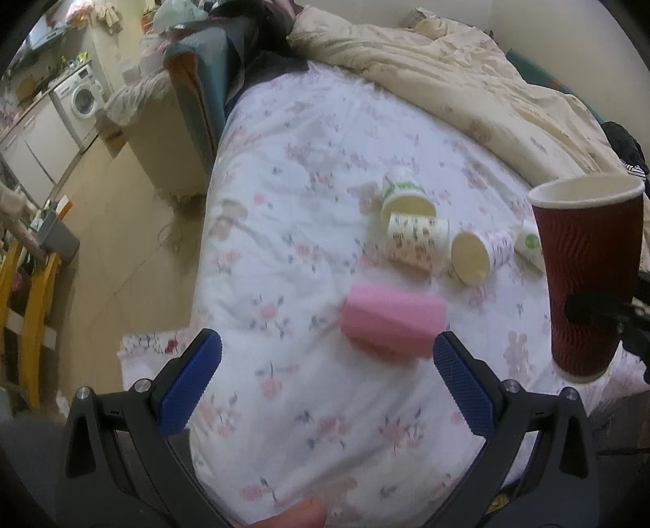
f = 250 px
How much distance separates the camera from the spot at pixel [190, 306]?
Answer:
About 29.1 in.
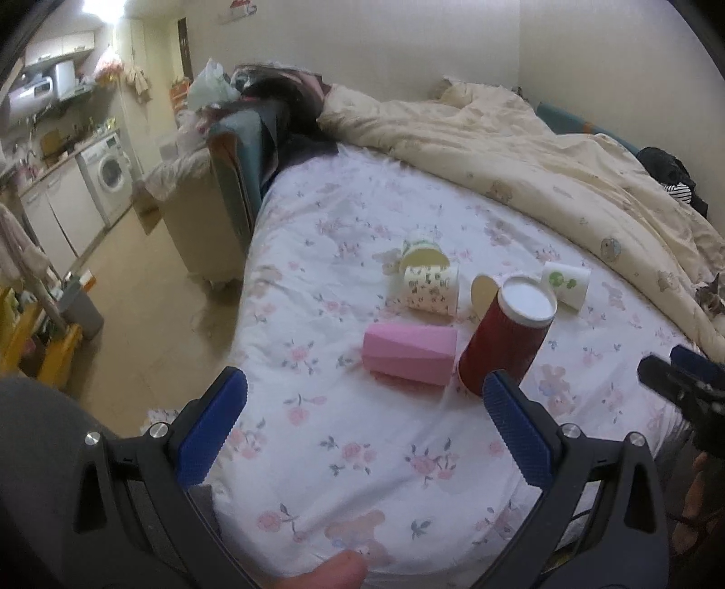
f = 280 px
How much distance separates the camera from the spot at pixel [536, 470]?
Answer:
About 2.3 in.
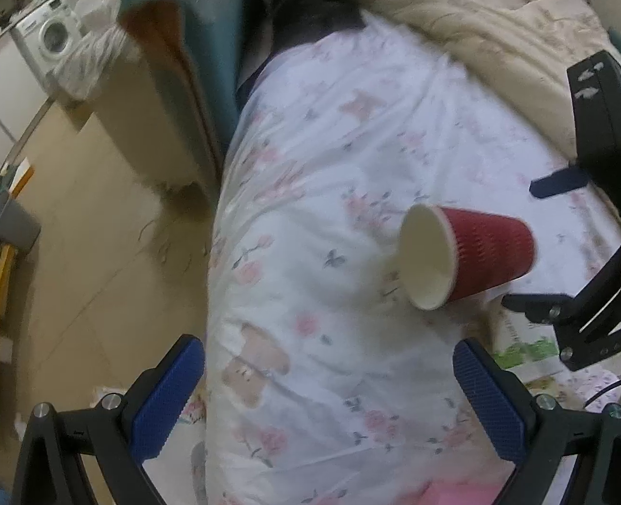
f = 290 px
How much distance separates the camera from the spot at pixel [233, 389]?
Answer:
About 8.2 in.
